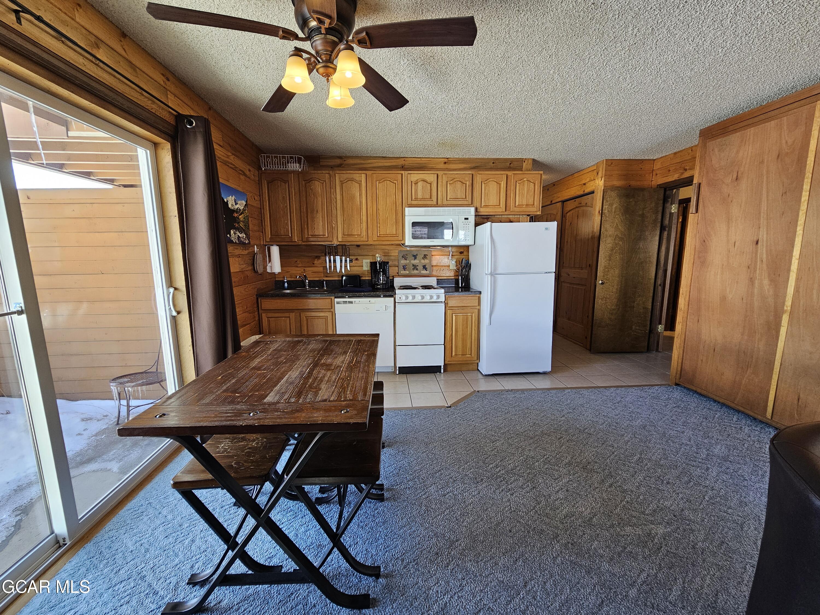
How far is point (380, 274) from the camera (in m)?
3.75
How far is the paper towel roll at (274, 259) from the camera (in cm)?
338.7
